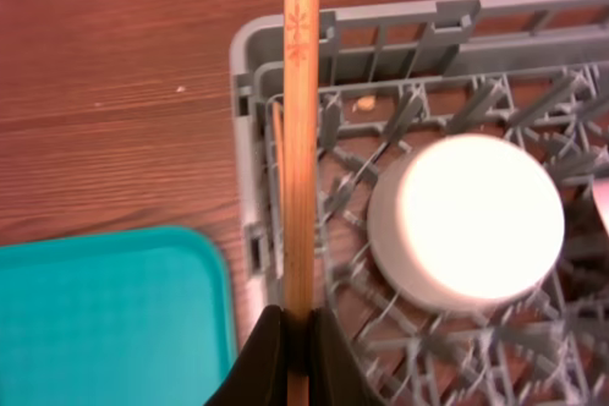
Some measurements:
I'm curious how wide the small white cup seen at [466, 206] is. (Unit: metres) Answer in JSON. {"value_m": 0.116}
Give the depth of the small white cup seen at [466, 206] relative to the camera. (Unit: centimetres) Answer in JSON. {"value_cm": 23.2}
